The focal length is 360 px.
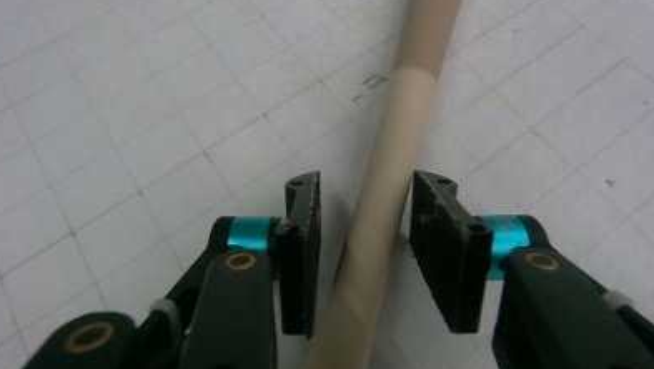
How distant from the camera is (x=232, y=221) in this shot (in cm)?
7.8

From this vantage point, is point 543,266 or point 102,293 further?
point 102,293

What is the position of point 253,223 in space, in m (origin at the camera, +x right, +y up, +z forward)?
(-0.016, -0.008, 0.077)

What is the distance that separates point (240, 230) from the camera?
76 millimetres

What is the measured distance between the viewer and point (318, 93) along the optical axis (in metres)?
0.129

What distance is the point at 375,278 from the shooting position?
0.274ft

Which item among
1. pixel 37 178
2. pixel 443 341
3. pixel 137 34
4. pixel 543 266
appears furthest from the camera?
pixel 137 34

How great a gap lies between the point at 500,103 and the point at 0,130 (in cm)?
17.6

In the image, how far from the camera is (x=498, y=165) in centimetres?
11.6

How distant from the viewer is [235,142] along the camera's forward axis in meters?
0.123

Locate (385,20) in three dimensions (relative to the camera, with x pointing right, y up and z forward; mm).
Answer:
(22, 63, 139)

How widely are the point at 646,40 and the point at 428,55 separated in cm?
9.2

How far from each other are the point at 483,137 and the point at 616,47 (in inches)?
2.54

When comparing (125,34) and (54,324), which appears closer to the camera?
(54,324)

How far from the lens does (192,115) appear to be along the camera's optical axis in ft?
0.419

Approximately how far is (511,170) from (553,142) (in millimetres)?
18

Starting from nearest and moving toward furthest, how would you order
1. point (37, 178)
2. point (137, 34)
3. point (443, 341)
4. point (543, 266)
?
point (543, 266)
point (443, 341)
point (37, 178)
point (137, 34)

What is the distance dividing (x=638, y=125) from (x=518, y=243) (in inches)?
3.40

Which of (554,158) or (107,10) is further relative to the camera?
(107,10)

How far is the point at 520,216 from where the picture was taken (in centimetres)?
7.6

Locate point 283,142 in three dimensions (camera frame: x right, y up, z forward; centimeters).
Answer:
(-1.4, 1.4, 12.2)

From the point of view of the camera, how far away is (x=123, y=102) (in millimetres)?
131

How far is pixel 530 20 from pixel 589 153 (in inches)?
2.24
